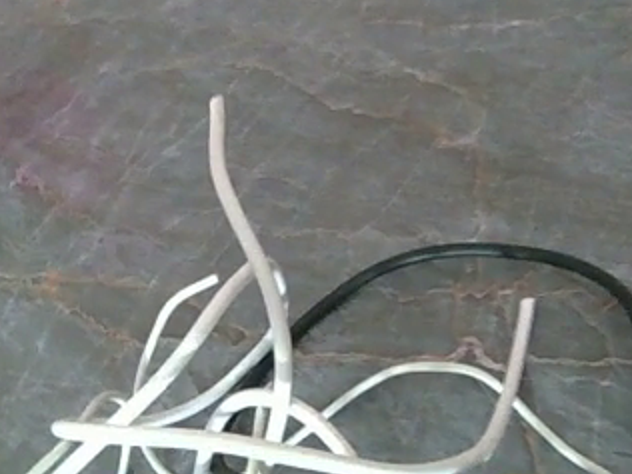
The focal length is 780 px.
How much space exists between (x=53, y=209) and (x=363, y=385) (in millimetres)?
129

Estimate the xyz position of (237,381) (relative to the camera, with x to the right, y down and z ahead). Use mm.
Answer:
(-18, 33, 181)

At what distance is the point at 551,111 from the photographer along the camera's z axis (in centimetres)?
20.9

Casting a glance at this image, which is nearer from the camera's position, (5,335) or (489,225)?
(489,225)

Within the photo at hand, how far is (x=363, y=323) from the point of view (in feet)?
0.598

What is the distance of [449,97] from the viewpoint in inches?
8.89

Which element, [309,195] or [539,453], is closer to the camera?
[539,453]

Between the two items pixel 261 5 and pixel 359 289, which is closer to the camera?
pixel 359 289

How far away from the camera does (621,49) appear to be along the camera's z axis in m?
0.217

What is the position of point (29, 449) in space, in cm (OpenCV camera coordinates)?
(-6.8, 5.0, 18.8)

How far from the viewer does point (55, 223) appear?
0.800 feet

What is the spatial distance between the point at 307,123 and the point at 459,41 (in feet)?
0.179

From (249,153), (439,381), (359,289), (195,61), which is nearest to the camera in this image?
(439,381)

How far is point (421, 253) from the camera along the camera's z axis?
0.189 metres

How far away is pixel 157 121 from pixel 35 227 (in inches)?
2.07

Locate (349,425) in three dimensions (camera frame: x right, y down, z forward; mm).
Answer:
(7, 40, 166)

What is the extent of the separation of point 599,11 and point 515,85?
0.128 ft

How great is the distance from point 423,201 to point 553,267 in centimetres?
4.0

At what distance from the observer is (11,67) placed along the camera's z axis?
1.060 feet

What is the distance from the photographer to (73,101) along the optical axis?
0.290m

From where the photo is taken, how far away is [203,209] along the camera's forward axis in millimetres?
227

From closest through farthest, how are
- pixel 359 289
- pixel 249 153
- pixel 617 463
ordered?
pixel 617 463 < pixel 359 289 < pixel 249 153
